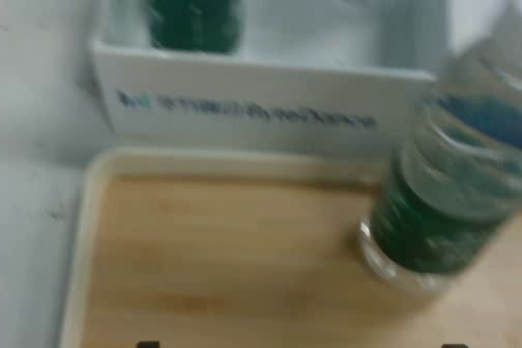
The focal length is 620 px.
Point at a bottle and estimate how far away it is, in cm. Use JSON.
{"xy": [182, 25], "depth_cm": 35.3}
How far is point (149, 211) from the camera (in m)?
0.39
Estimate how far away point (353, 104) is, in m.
0.35
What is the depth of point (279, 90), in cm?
35.1
